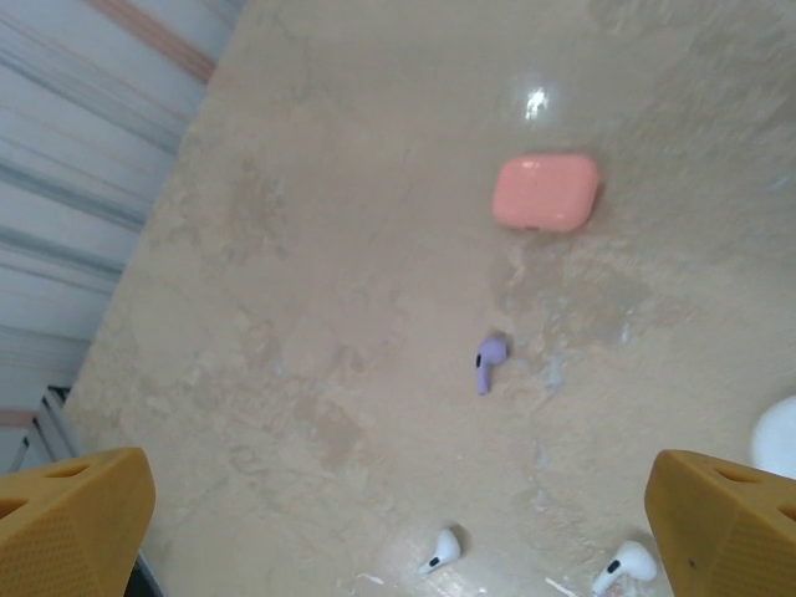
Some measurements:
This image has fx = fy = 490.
Q1. xyz of the loose purple earbud relative to the camera, in mm, axes x right, y down, z forward.
A1. (54, 39, 284)

